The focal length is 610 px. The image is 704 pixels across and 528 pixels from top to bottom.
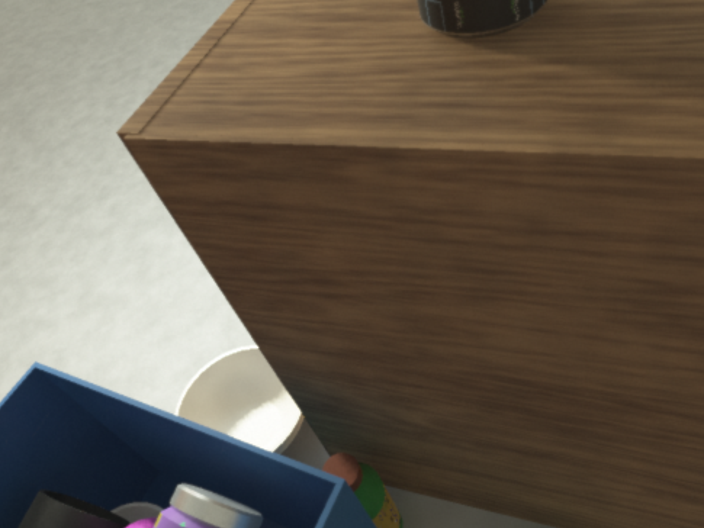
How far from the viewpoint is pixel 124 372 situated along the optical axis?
1664mm

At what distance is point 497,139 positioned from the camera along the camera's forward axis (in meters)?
0.242

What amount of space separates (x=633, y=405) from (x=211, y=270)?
0.266 meters

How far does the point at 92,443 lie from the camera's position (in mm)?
592

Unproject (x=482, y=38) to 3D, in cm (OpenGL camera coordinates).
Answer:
(6.4, 11.0, -29.5)

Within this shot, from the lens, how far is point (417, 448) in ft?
1.657

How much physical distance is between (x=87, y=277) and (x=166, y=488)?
1.449m

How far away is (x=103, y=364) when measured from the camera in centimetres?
170.0

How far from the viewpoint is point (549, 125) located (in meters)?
0.240

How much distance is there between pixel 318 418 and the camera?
0.526 meters

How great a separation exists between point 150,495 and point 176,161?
0.475 metres

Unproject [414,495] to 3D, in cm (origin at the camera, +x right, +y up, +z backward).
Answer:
(6.1, -22.4, -59.3)

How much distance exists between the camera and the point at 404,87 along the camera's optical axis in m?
0.283

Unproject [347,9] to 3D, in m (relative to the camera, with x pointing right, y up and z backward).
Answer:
(-0.002, 0.146, -0.350)

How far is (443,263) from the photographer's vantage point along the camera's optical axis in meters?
0.304
